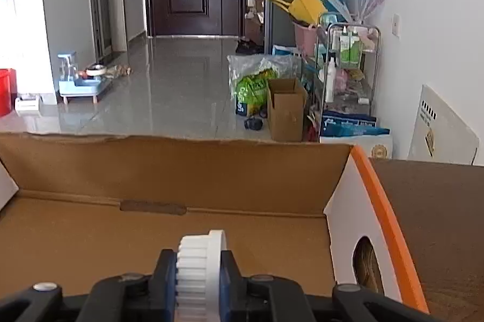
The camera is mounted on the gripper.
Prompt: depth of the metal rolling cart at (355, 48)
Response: 1584 millimetres

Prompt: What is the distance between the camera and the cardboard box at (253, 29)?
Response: 3834 millimetres

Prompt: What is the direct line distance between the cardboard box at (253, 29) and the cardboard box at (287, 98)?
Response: 2085 millimetres

